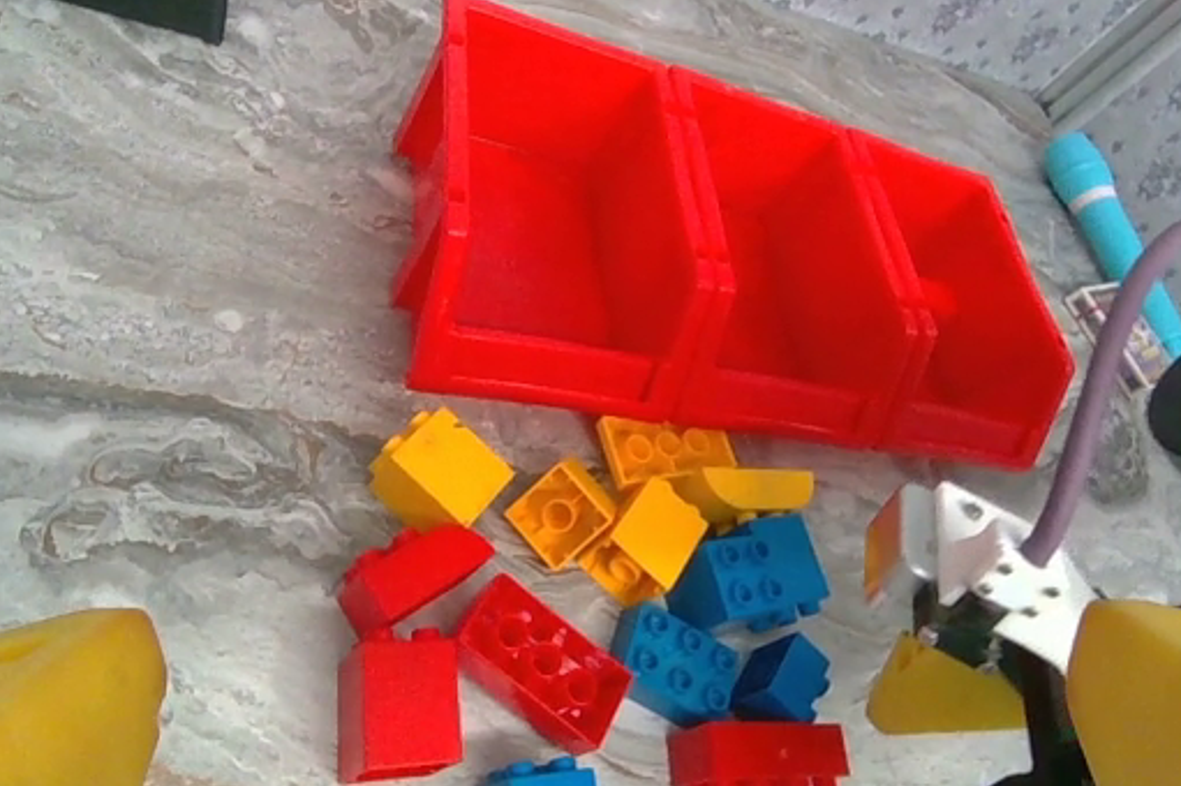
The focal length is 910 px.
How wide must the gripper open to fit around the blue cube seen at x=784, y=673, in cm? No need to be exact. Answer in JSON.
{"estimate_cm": 4}
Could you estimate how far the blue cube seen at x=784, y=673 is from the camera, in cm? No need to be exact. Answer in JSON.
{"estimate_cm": 36}
